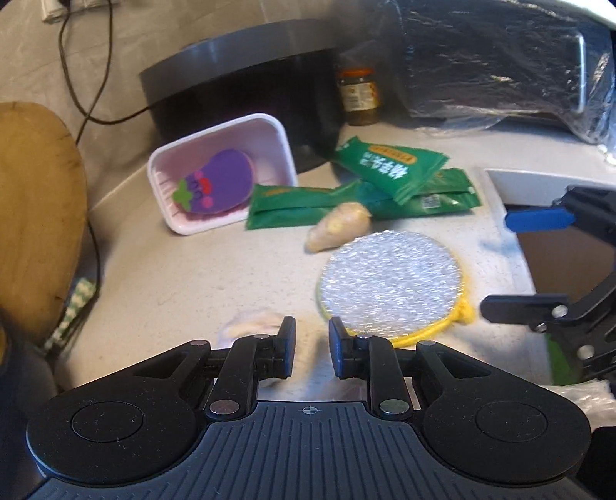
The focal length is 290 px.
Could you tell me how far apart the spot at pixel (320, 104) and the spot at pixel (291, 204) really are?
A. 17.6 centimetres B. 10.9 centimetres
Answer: A. 17.6 centimetres
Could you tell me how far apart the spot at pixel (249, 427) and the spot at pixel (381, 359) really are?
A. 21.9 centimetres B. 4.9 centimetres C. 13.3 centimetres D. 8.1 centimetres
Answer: B. 4.9 centimetres
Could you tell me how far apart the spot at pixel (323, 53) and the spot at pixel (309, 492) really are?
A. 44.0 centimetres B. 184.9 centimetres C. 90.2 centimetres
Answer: A. 44.0 centimetres
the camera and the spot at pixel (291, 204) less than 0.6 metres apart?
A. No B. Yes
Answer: B. Yes
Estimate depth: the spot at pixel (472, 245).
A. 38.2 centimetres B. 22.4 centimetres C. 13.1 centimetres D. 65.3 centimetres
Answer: B. 22.4 centimetres
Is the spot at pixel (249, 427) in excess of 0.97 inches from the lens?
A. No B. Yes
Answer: B. Yes
